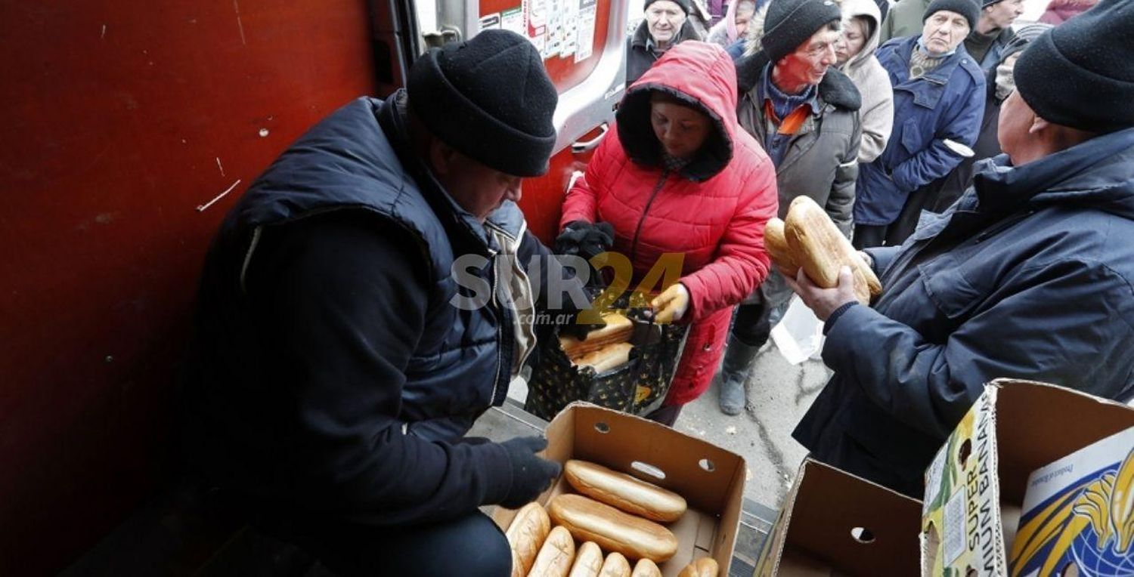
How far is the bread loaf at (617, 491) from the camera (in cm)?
186.0
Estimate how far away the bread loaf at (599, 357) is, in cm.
199.4
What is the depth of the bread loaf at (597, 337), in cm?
197.9
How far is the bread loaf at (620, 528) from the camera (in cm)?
176.8
